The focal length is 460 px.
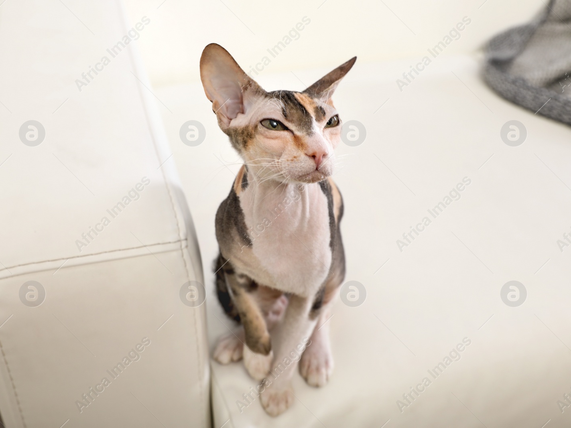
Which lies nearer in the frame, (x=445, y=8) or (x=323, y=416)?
(x=323, y=416)

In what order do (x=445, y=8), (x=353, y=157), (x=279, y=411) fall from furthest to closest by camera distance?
(x=445, y=8) > (x=353, y=157) > (x=279, y=411)

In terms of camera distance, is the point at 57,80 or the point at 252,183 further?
the point at 57,80

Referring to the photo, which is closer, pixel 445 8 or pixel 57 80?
pixel 57 80

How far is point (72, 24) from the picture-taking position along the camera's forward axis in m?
0.89

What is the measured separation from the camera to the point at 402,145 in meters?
1.12

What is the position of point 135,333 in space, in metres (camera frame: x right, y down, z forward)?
(-0.18, 0.14, 0.55)

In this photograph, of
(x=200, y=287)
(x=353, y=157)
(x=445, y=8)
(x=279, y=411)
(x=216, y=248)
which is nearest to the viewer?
(x=200, y=287)

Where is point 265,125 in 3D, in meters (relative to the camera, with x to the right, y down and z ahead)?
(-0.02, -0.10, 0.50)

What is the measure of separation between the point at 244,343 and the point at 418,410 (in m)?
0.29

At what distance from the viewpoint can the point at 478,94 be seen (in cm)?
131

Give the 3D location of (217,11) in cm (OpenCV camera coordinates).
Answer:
(-18, -55, 125)

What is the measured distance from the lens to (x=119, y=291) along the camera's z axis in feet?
1.70

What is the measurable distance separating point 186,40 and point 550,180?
985 mm

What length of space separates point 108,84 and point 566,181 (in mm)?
976

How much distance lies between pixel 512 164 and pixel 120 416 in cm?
96

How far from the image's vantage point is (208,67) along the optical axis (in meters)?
0.51

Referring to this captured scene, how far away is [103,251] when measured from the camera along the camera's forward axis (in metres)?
0.51

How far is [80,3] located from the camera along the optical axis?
3.15ft

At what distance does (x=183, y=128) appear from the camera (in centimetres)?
108

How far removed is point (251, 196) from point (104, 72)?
412mm

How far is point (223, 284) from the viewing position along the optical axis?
2.36 feet

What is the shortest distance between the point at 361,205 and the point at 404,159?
7.9 inches
